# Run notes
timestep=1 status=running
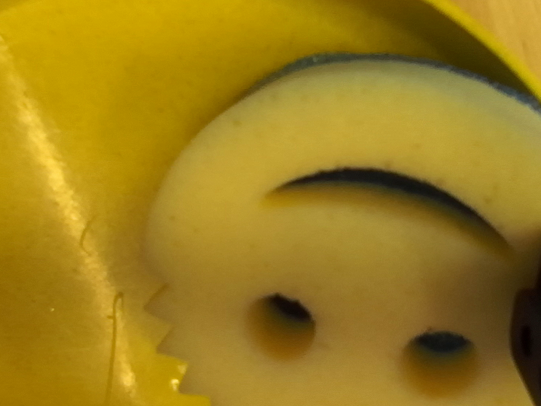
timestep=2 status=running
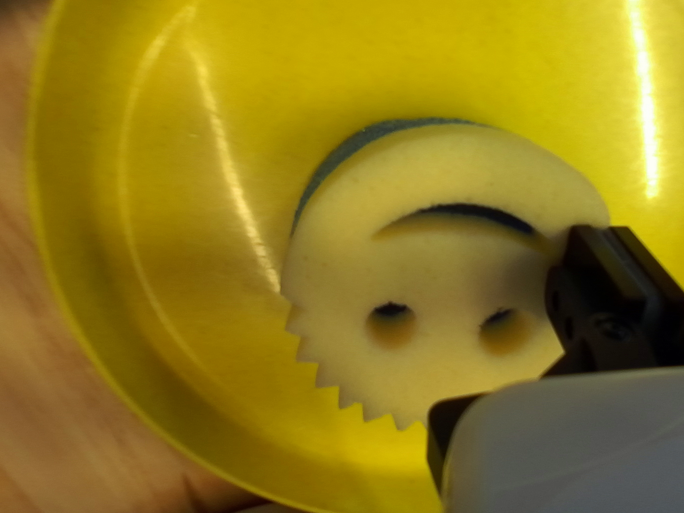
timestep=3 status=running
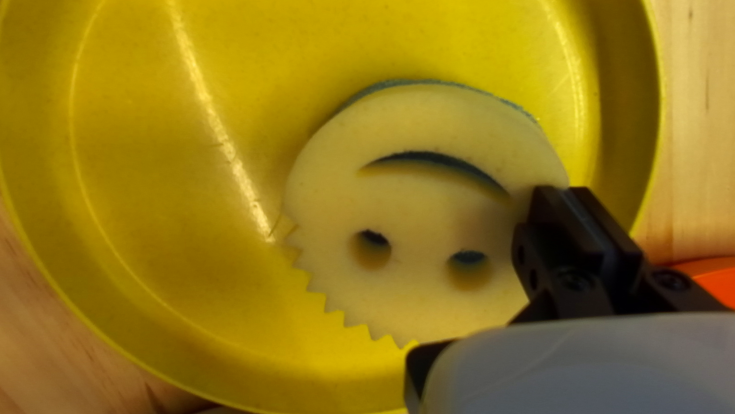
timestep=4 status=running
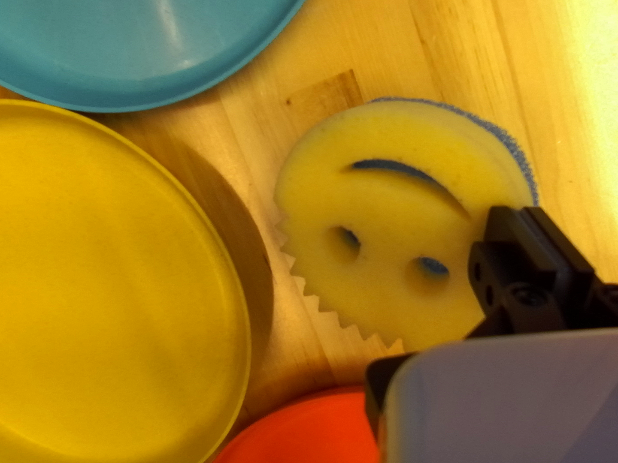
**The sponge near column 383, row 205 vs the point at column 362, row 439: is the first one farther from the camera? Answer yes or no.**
no

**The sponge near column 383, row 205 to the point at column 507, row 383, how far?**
10.0 centimetres

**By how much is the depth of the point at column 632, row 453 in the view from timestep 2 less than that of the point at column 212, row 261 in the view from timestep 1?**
10.0 centimetres

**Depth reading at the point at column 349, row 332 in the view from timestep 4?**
26.9 centimetres

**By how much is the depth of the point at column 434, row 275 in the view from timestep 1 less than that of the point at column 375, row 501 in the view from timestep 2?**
6.5 centimetres

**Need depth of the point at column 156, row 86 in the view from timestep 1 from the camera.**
20.0 centimetres

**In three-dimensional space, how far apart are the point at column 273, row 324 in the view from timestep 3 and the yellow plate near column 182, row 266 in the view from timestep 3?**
5.3 centimetres

